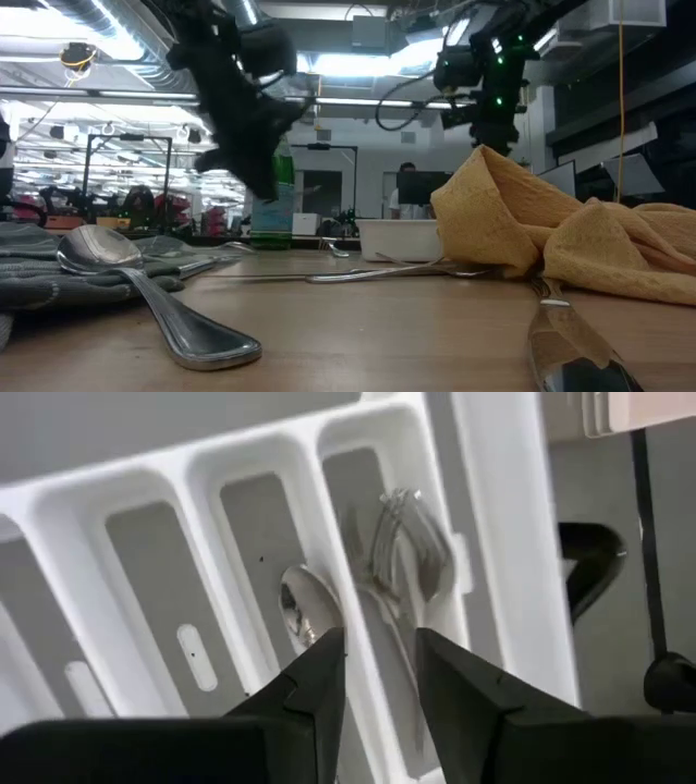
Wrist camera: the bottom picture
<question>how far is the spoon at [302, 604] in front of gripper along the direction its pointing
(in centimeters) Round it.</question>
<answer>Close to 8 centimeters.</answer>
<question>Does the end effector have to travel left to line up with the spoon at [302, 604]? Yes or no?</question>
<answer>yes</answer>
